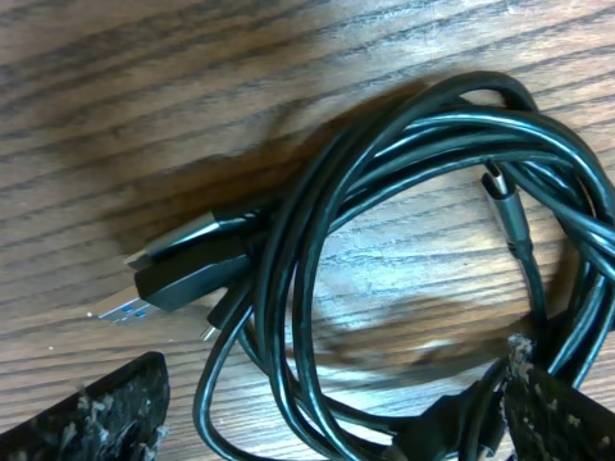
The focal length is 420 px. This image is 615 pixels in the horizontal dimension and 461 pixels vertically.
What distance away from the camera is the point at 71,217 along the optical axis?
12.4 centimetres

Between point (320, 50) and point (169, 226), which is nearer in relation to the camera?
point (320, 50)

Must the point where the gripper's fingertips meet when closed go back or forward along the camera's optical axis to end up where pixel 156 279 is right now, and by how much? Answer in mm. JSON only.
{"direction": "forward", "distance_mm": 18}

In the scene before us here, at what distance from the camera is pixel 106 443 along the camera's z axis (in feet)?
0.252

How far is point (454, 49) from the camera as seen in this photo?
10.6 centimetres

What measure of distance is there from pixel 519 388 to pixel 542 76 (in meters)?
0.083

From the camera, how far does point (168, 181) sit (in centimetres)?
12.0

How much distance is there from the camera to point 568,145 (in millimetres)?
99

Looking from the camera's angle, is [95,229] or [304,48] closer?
[304,48]

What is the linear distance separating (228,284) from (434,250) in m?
0.066

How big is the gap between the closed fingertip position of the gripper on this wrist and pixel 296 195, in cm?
4.4

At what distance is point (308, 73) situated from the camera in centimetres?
10.8

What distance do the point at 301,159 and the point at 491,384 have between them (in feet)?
0.310

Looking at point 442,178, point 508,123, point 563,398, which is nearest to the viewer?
point 563,398

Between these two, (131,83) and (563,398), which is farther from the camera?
(131,83)

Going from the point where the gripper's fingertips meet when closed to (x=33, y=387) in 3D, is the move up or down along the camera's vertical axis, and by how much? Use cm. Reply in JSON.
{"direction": "down", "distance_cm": 2.1}

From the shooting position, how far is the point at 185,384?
0.508 feet

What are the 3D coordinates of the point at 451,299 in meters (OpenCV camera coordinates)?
(0.051, 0.024, 0.144)

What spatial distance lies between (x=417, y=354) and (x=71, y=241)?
122 mm

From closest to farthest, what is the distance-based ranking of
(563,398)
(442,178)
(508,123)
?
(563,398), (508,123), (442,178)

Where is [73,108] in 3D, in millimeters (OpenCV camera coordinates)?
(-59, -31, 110)

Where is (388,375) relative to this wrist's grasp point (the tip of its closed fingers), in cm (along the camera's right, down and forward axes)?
(2.4, 2.3, 6.4)

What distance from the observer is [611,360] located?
163mm

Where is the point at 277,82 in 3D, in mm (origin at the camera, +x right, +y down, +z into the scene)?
(-8, -38, 109)

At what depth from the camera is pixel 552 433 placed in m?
0.072

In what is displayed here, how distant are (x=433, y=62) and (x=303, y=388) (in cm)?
9.4

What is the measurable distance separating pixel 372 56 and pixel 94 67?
6.9 cm
